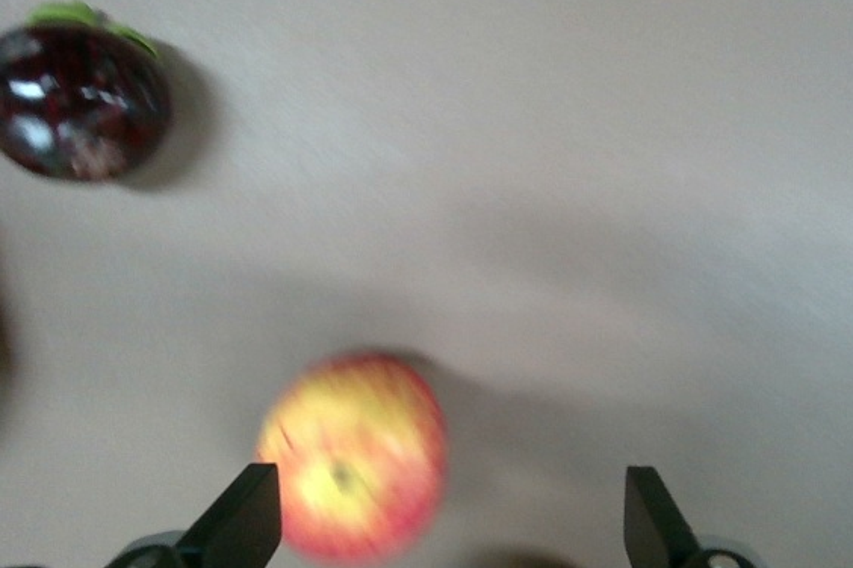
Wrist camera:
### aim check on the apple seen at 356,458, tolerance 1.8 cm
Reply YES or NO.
NO

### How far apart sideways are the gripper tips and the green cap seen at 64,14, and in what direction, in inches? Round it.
left by 6 in

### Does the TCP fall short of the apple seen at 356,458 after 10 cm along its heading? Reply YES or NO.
NO

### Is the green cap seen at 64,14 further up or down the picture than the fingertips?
up

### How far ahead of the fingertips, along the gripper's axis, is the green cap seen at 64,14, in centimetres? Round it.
6 cm

